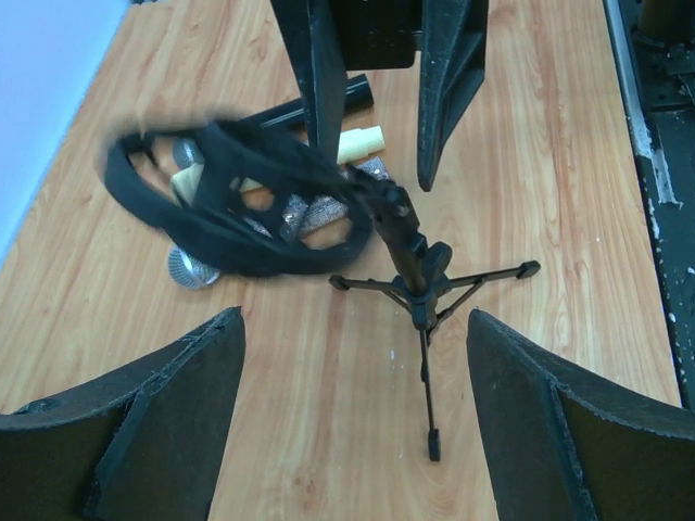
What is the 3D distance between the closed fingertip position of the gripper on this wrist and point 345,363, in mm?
264

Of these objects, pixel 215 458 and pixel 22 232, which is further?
pixel 22 232

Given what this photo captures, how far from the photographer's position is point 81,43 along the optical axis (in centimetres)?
73.3

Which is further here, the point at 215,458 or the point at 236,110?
the point at 236,110

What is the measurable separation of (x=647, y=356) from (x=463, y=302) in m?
0.143

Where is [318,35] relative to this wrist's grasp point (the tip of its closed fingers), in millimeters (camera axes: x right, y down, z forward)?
(-15, -116, 54)

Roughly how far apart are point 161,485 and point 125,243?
19.99 inches

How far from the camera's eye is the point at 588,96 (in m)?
0.467

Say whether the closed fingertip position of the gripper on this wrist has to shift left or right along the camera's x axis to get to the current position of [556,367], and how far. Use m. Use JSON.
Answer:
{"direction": "right", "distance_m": 0.042}

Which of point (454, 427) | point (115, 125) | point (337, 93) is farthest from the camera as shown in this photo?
point (115, 125)

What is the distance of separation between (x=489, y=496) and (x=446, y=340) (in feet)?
0.394

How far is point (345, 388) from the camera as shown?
394mm

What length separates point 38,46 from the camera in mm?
664

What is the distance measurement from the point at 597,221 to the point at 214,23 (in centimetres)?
60.6

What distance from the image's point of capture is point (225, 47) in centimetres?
66.8

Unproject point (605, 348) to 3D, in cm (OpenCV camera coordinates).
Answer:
(19.8, 6.8, 35.3)

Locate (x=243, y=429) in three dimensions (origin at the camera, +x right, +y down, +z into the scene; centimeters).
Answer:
(-8.8, 14.4, 40.0)

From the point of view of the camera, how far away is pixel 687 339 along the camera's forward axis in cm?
33.9

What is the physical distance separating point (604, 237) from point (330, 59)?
11.63 inches

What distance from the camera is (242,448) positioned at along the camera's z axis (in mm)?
393

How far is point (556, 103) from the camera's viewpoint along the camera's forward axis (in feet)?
1.549

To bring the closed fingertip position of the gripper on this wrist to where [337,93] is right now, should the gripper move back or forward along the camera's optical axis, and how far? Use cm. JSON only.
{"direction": "forward", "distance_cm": 8.5}

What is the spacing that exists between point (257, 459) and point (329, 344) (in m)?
0.111

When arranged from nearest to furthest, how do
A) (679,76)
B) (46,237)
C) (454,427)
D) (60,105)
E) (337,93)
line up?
(337,93)
(454,427)
(679,76)
(46,237)
(60,105)

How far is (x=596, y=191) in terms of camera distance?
41.6 cm

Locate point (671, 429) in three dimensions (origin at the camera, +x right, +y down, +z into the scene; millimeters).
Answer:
(44, 23, 62)

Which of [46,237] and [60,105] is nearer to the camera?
[46,237]
